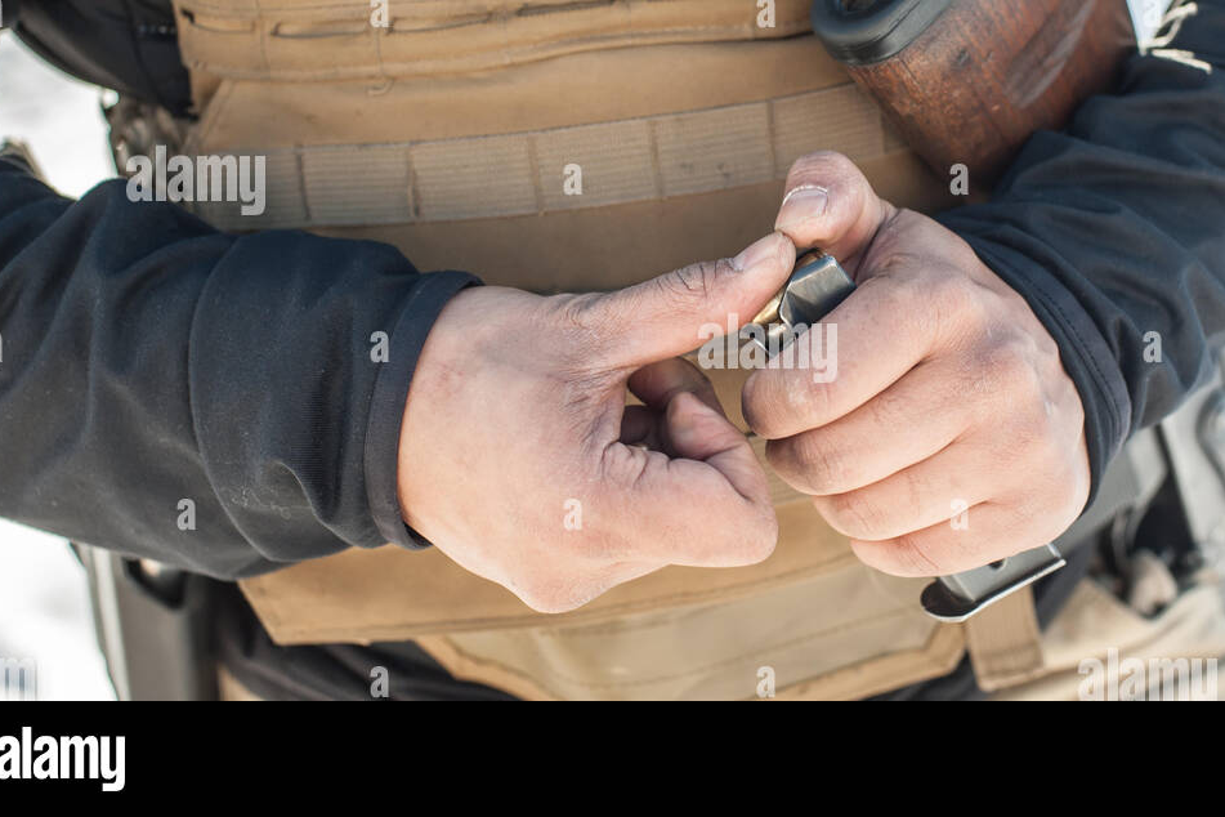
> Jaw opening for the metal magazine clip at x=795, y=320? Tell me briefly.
About 1.2 inches.
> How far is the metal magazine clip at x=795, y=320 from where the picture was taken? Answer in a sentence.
I'd say 16.5 inches.
